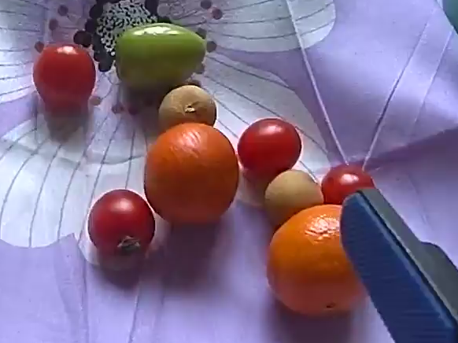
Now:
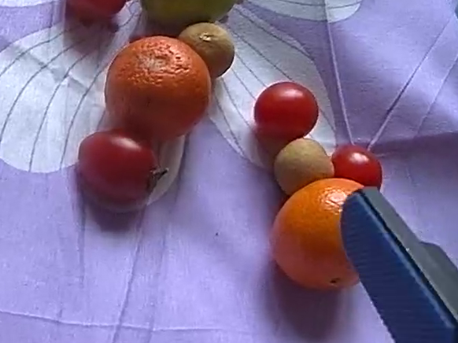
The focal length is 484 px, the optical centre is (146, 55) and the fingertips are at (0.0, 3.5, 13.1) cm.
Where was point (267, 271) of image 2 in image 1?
[269, 305]
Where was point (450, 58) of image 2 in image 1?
[437, 53]
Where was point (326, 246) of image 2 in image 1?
[315, 273]
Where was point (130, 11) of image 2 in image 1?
[110, 81]
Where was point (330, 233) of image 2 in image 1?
[318, 259]
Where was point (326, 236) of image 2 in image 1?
[315, 263]
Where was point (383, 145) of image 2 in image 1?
[378, 158]
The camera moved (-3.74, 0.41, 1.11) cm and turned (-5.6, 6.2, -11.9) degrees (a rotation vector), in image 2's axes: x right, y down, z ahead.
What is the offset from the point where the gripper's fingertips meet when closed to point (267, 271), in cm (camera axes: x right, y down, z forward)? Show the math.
Match in image 1: (269, 305)
Lens distortion: noticeable, but triangulation still works here
Corrected for the turn = (269, 305) rotated by (5.6, -6.2, 11.9) degrees = (165, 258)
Shift in x = 165 − 267 = -102 px
Pixels from centre = 165 − 146 = 19 px
Depth = (focal length × move right − pixels from centre × move ahead) / shift = (484 × (-3.74) − 19 × 1.11) / (-102) = (-1810.16 − 21.09) / (-102) = -1831.25 / (-102) = 18.0 cm
Right of the camera ≈ 4.9 cm
Down from the camera ≈ 8.8 cm
From the fingertips = (right, down, depth) − fingertips = (4.9, 8.8, 18.0) − (0.0, 3.5, 13.1) = (4.9, 5.3, 4.9) cm
If I closed now, would that point be between the fingertips? no
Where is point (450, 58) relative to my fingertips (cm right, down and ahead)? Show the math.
Match in image 1: (437, 53)
Lens distortion: too large to triangulate
Depth by eye ≈ 22.4 cm
Right of the camera ≈ 16.4 cm
Down from the camera ≈ 0.2 cm
From the fingertips = (right, down, depth) − fingertips = (16.4, 0.2, 22.4) − (0.0, 3.5, 13.1) = (16.4, -3.3, 9.3) cm
If I closed now, would that point be between the fingertips? no
